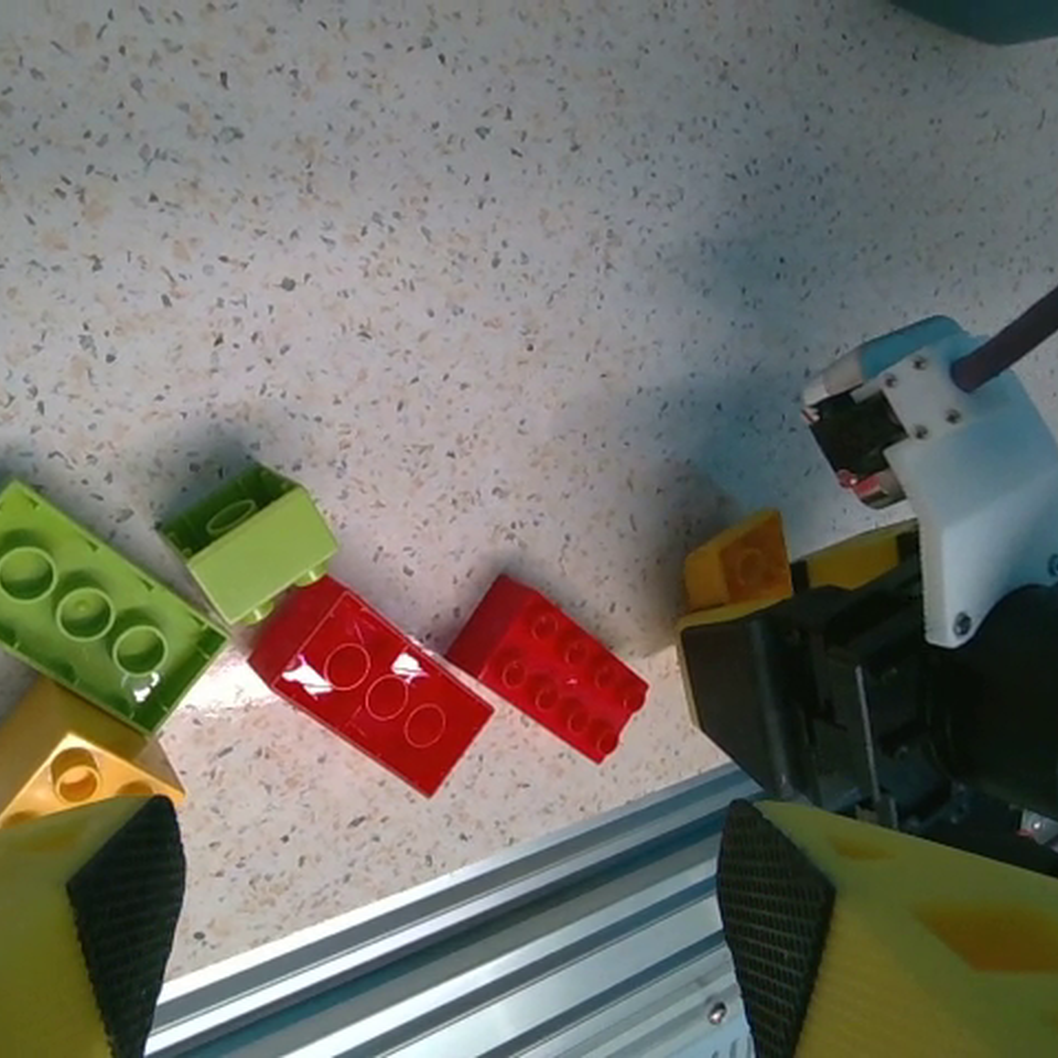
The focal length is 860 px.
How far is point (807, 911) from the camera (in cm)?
7.5
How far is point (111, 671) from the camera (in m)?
0.20
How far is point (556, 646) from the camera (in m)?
0.26
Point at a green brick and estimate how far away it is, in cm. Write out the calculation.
Location: (25, 578)
Endpoints: (34, 666), (115, 554)
Size in pixels = √((115 − 34)² + (666 − 554)²) = 138 px
Real size ≈ 3.1 cm
Depth = focal length × real size / size in pixels = 860 × 3.1 / 138 = 19.3 cm
